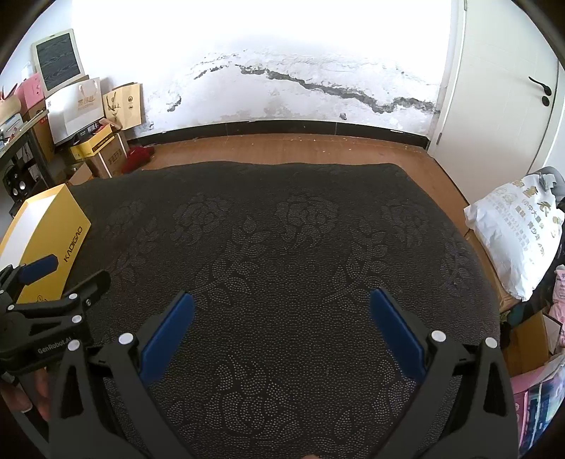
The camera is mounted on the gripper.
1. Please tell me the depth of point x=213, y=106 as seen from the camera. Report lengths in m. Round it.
Around 1.27 m
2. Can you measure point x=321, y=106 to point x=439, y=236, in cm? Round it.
Around 132 cm
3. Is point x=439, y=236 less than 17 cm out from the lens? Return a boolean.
False
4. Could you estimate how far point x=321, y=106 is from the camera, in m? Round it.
Around 1.29 m
